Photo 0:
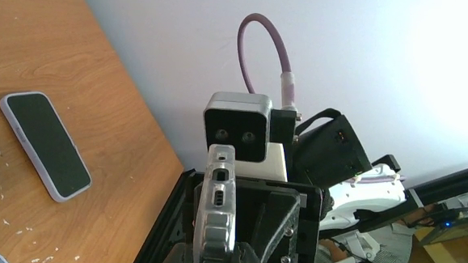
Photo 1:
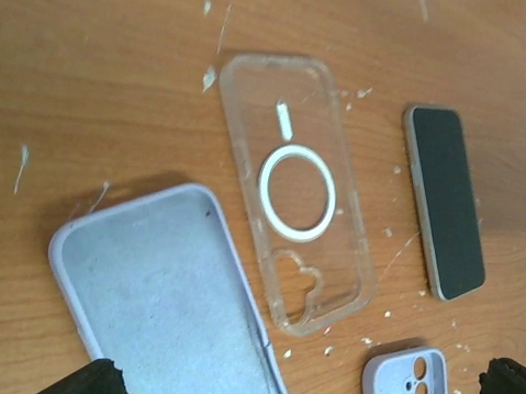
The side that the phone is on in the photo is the right.
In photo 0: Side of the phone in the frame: left.
